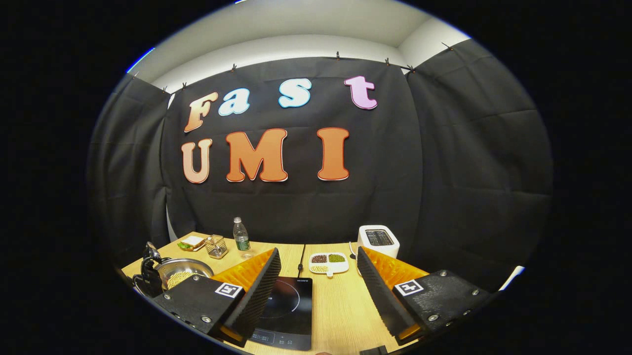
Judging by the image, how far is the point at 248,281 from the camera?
81 millimetres

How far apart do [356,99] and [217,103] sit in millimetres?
862

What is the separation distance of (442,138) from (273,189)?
99.9cm

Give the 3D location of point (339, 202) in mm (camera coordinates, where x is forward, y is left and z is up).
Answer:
(809, -116, -128)

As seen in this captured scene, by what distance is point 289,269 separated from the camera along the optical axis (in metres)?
0.525

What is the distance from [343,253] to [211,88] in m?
1.399

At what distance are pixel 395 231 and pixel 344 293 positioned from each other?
609mm

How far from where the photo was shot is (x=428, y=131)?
0.737m

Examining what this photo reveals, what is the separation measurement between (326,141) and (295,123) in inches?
7.82

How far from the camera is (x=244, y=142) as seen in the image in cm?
76.6

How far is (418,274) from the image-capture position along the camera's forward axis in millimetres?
75

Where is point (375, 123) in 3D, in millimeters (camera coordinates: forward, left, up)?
(779, -323, 367)

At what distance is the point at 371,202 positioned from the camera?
0.814 m

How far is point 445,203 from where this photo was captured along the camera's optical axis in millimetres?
635

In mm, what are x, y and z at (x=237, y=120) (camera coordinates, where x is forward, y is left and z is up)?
(754, 458, 398)

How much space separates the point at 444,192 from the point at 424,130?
17.46 inches

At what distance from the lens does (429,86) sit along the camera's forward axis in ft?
2.069

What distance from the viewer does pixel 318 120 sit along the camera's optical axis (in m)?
0.772
